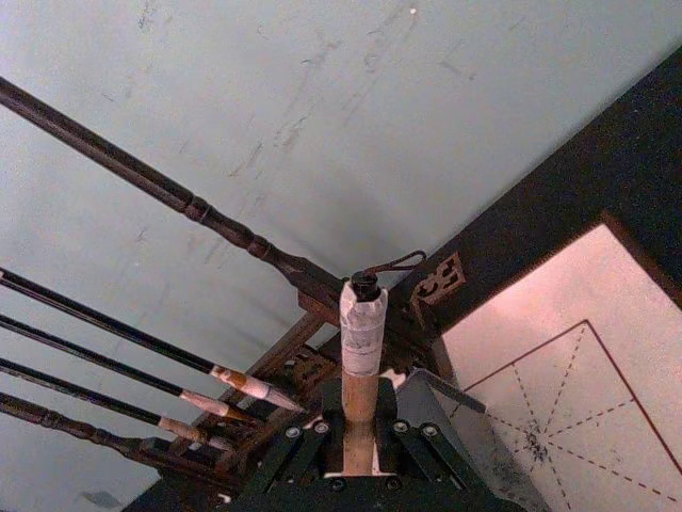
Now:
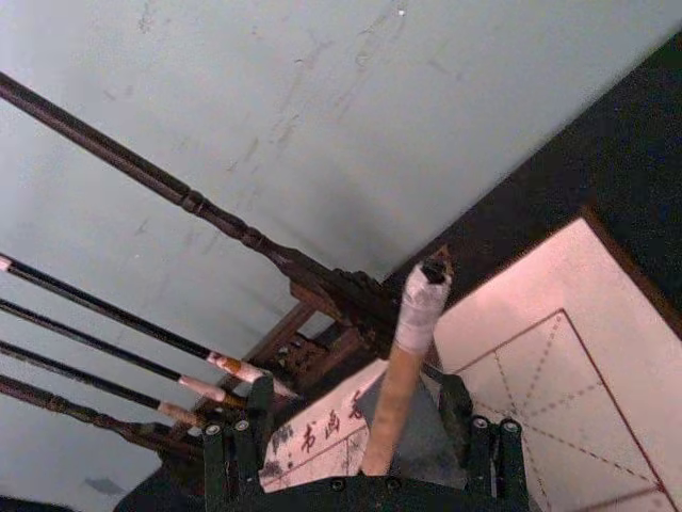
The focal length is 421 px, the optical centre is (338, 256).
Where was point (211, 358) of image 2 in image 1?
[214, 372]
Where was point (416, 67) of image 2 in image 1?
[427, 68]
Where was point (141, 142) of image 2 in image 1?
[140, 146]
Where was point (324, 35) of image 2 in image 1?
[332, 35]
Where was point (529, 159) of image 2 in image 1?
[542, 163]
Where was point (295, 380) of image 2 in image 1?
[302, 393]
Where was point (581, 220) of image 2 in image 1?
[603, 225]
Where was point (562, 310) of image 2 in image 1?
[586, 321]
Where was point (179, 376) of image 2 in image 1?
[181, 390]
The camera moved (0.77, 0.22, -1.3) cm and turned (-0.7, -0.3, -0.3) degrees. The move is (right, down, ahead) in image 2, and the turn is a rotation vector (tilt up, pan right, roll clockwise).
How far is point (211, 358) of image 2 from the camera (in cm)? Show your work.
Match in image 1: (214, 372)
Lens distortion: small
Without the rotation = (214, 372) rotated by (0.7, 0.3, 0.3) degrees = (216, 366)
Parallax in y = 366 - 358 = 8 px, too small to triangulate
Depth by eye ~ 30.6 cm
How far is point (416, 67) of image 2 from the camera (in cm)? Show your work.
Match in image 1: (427, 68)
Lens distortion: small
Without the rotation = (427, 68) rotated by (0.7, 0.3, 0.3) degrees = (431, 62)
Parallax in x = 431 - 416 = 15 px
Pixels from centre = 431 - 338 = 93 px
Depth = (focal length * move right - pixels from centre * move ahead) / parallax = (421 * 0.77 - 93 * (-1.3)) / 15 = (324.17 - (-120.9)) / 15 = 445.07 / 15 = 29.7 cm
